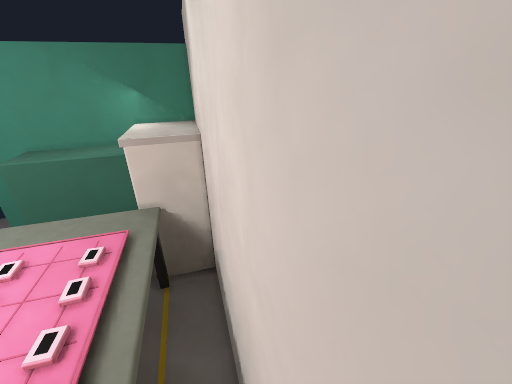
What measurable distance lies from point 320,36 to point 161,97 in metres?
2.31

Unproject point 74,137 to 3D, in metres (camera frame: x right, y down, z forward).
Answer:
(-1.565, -0.470, 2.105)

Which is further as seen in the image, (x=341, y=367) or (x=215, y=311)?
(x=215, y=311)

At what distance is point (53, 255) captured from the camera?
50.55 inches

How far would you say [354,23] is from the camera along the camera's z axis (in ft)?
0.43

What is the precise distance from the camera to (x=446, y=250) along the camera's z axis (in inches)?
3.91

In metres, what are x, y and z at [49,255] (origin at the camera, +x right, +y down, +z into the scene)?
(-1.087, 0.334, 1.285)

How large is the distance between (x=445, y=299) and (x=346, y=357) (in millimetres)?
119

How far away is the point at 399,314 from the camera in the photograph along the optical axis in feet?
0.42

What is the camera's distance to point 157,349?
1559mm

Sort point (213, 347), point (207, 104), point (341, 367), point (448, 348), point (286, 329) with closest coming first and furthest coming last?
point (448, 348) < point (341, 367) < point (286, 329) < point (207, 104) < point (213, 347)

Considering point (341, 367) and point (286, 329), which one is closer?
point (341, 367)

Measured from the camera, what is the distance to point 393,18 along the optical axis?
0.11 m

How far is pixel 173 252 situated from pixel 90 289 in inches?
38.96

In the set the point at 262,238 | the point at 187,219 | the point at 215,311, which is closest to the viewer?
the point at 262,238

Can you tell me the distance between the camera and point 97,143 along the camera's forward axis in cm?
217.1

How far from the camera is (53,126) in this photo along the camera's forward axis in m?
2.03

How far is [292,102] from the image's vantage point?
22.0 centimetres

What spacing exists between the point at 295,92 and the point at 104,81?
92.70 inches

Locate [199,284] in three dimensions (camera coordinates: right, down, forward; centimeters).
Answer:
(-47.5, 77.8, 205.3)

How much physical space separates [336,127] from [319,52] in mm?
55

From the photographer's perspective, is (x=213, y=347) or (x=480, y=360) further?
(x=213, y=347)

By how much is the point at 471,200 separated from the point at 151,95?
243.2 cm
